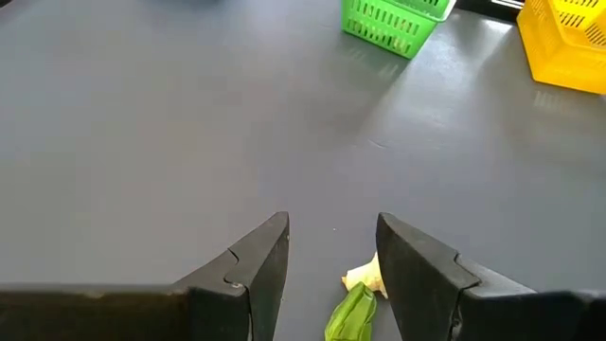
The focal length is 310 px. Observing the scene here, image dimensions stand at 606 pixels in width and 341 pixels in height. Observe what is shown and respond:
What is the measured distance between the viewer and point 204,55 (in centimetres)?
29.4

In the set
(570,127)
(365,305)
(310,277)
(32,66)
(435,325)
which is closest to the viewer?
(435,325)

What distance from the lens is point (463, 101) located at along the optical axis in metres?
0.310

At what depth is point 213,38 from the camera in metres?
0.311

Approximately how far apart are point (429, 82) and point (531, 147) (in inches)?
4.49

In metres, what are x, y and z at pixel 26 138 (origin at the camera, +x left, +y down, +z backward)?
(0.200, -0.025, -0.218)

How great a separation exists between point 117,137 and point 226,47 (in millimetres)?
139

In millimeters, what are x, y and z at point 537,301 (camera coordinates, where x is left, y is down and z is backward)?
(-30, 17, -39)

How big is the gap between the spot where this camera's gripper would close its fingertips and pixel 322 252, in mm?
97

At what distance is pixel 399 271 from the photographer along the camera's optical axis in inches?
3.28

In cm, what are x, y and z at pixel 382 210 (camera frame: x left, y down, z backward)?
(-5.6, 2.7, -22.5)

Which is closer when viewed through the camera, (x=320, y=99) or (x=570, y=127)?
(x=320, y=99)

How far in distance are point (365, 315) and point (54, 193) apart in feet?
0.682

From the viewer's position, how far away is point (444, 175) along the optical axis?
0.828ft

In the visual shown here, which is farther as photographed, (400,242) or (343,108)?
(343,108)

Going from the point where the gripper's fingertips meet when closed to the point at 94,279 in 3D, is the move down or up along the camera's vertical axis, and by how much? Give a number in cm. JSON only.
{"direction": "down", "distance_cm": 4.1}

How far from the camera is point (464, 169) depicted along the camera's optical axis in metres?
0.259

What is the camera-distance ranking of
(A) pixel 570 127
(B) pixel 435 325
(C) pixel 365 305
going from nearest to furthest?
(B) pixel 435 325
(C) pixel 365 305
(A) pixel 570 127

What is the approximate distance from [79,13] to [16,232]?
0.235 metres

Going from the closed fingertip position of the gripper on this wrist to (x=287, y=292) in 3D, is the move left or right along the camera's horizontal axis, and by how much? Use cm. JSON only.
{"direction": "left", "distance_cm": 2.1}

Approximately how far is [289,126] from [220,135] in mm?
57

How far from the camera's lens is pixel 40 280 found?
0.169m

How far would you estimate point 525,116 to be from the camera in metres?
0.311

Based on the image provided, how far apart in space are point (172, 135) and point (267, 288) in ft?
0.636

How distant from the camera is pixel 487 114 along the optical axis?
30.4cm

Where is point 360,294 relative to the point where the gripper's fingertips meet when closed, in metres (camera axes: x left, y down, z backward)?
(-0.020, 0.048, -0.061)

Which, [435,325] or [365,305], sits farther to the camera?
[365,305]
